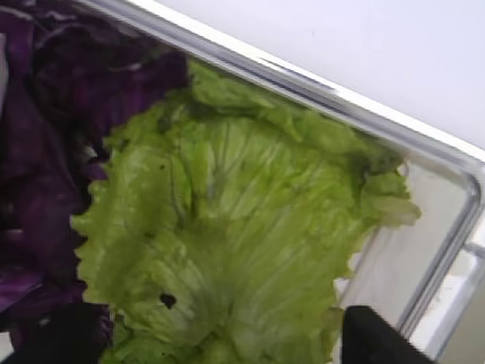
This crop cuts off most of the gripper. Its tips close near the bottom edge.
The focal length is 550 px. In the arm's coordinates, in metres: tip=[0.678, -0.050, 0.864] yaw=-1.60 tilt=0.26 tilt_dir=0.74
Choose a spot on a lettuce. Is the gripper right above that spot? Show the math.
Lettuce: pixel (237, 200)
Where the gripper would land: (249, 269)
Error right in the picture: about -0.005 m
Error up in the picture: about 0.021 m
Picture right, in the arm's axes = (cos(yaw), sin(yaw)) = (cos(-1.60), sin(-1.60)) = (-0.029, -1.000)
Picture up, in the arm's axes = (-sin(yaw), cos(yaw)) = (1.000, -0.029)
Move = error right * picture right + error up * picture up = -0.005 * (-0.029, -1.000) + 0.021 * (1.000, -0.029) = (0.021, 0.004) m
Goal = tip + move = (0.678, -0.050) + (0.021, 0.004) = (0.699, -0.046) m
Distance to move = sqrt(0.021^2 + 0.004^2) = 0.021 m
Lined up (within 0.02 m)? 0.021 >= 0.02, so no
